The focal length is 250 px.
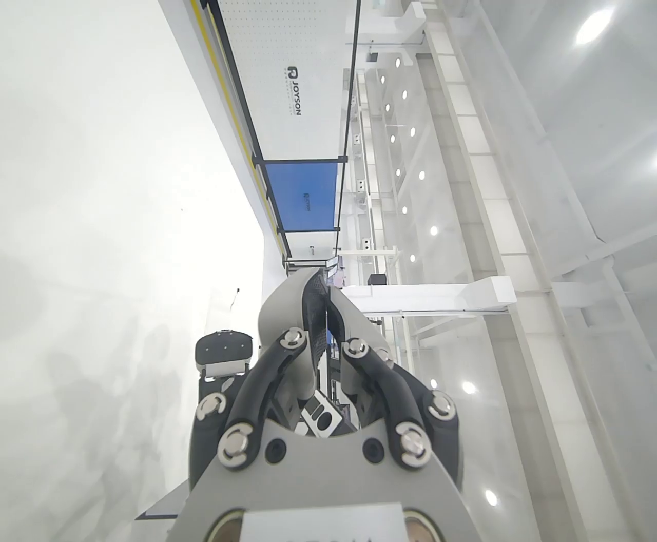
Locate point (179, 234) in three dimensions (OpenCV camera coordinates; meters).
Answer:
(-0.207, -0.073, 0.339)

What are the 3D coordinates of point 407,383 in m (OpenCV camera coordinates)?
(0.029, 0.033, 0.079)

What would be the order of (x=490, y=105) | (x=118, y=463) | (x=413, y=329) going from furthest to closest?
1. (x=413, y=329)
2. (x=490, y=105)
3. (x=118, y=463)

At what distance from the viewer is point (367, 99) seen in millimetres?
5400

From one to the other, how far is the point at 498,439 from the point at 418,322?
2.056 metres

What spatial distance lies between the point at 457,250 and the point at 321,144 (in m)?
2.436

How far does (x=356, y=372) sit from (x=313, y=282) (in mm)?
46

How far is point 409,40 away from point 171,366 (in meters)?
5.810

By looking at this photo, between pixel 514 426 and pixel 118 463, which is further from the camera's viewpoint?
pixel 514 426

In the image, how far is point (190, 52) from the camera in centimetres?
139.1

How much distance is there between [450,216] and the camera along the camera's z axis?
11.683 ft

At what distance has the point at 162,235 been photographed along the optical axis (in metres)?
0.302

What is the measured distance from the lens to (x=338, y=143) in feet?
7.513

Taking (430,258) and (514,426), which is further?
(430,258)

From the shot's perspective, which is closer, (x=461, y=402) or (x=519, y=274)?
(x=519, y=274)

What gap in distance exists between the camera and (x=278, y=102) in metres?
1.923

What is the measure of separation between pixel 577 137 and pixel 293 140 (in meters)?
2.707

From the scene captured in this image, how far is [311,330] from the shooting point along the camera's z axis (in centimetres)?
10.7

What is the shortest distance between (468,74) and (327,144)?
2.821 metres

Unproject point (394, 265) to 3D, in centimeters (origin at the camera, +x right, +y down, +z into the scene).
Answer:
(148.4, -39.5, 483.5)

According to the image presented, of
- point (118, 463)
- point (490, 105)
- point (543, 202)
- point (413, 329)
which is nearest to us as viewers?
point (118, 463)

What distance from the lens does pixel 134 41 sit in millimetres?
241

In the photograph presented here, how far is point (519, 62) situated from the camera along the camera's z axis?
2582 millimetres
